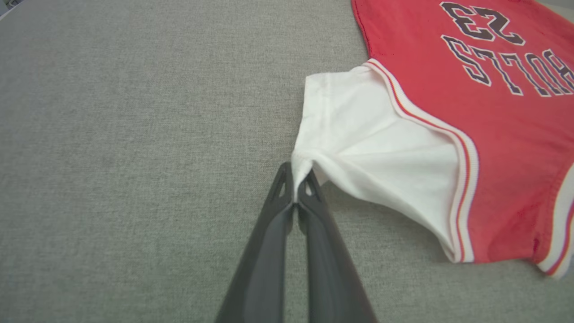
What's the z-distance of the point at (227,89) from the camera? Answer in cm. 16.4
What's the distance from my viewpoint to the point at (220,53)? Answer in cm. 18.1
Measured from the camera, is the point at (463,62) farther than the point at (121,271)? yes
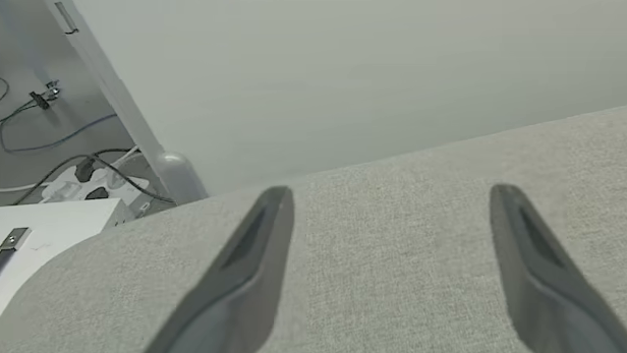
What's the z-distance of the point at (95,300) from the camera? Answer in cm. 35.5
What's the distance from my viewpoint to the point at (402,30)? Answer in cm. 52.3
Measured from the camera, is the point at (236,174) farther than the point at (177,65)? yes
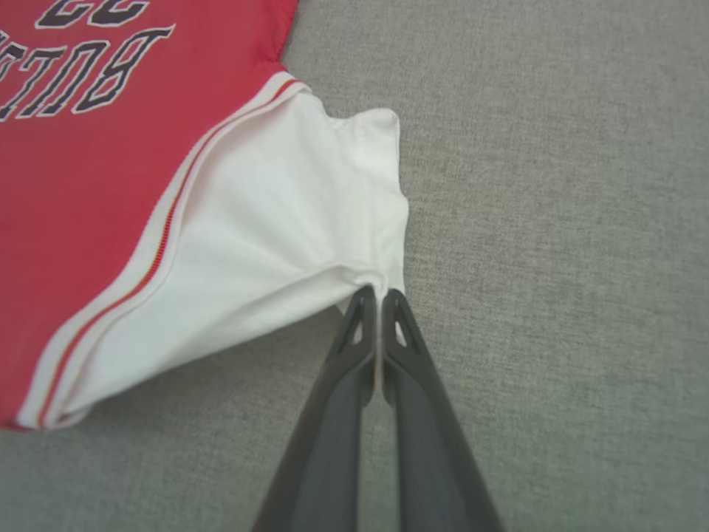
What's the z-distance of the point at (363,125) from the camera? Answer in cm. 14.8
What's the distance from my viewpoint to the point at (38,480)? Answer in cm. 12.8
Measured from the camera, is the point at (360,249) farther than the point at (212,86)? no
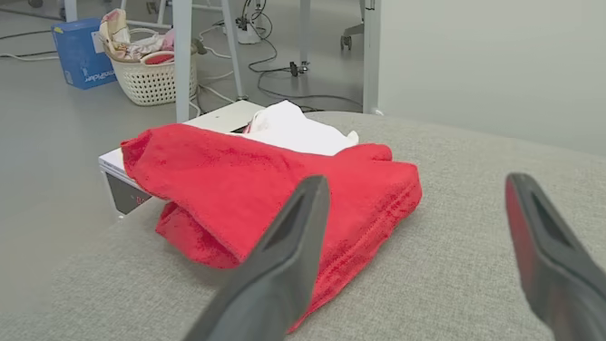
What's the z-distance of the point at (288,18) from the camera? Answer in cm. 240.9
What's the distance from my viewpoint to the point at (280,174)? Answer in cm. 30.5
Measured from the camera, is the point at (222,227) farther than the point at (108,164)? no
